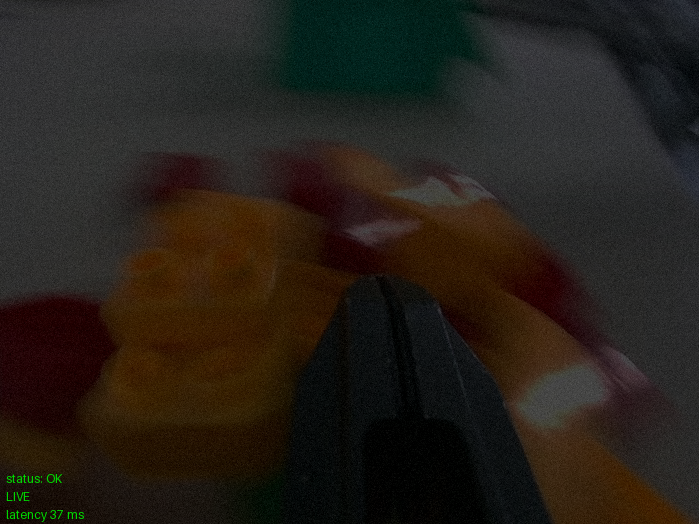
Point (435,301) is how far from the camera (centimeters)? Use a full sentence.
From where the picture was taken, point (435,301) is about 7.5 cm away.
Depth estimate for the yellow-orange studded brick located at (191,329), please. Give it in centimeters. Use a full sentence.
The camera sees the yellow-orange studded brick located at (191,329) at a depth of 9.5 cm.
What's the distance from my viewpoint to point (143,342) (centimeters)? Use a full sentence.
The camera is separated from point (143,342) by 9.5 cm.
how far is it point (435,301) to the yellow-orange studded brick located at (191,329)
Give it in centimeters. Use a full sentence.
The direct distance between point (435,301) and the yellow-orange studded brick located at (191,329) works out to 5.4 cm.
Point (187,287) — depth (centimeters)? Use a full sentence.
The depth of point (187,287) is 10.0 cm.
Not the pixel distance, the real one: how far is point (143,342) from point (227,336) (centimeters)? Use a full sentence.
Taking depth into account, point (143,342) and point (227,336) are 1.8 cm apart.
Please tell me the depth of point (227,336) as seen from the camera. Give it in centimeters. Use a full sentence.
Point (227,336) sits 9.6 cm from the camera.
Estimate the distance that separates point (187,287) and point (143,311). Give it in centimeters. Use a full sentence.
In the real scene, point (187,287) and point (143,311) are separated by 1.1 cm, point to point.
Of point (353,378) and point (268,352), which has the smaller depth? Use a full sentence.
Point (353,378) and point (268,352) differ in depth, and the closer of them is point (353,378).
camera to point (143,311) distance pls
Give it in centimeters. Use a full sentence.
The z-distance from the camera to point (143,311) is 9.5 cm.
